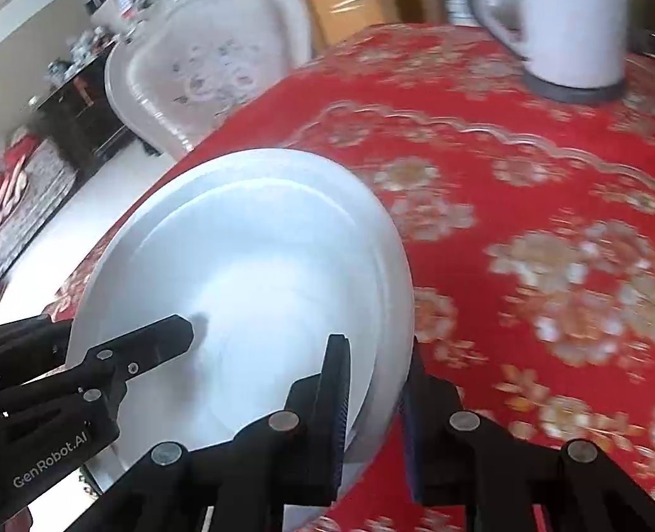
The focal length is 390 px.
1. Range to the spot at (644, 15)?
Looks like 51.5 centimeters.
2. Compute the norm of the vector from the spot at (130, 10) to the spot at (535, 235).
The distance is about 308.9 centimeters.
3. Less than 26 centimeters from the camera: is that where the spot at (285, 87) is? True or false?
false
